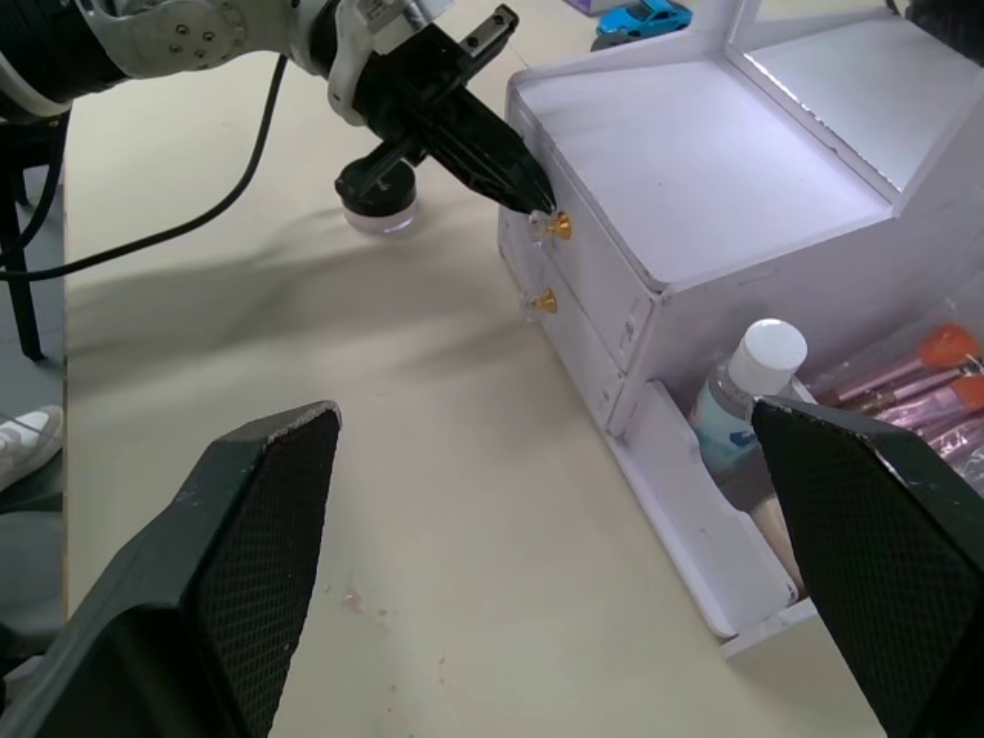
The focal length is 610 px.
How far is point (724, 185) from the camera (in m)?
0.270
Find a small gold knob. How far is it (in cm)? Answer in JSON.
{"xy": [545, 303], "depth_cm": 33.5}
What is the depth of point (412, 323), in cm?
36.4
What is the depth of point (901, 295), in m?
0.304
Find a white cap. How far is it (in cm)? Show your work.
Location: (771, 354)
Endpoints: (746, 390), (789, 325)
Size in the image = sqrt((789 - 746)^2 + (390 - 325)^2) = 78 px
True size: about 2.9 cm
Depth = focal length * true size / size in the image = 610 * 2.9 / 78 = 22.7 cm
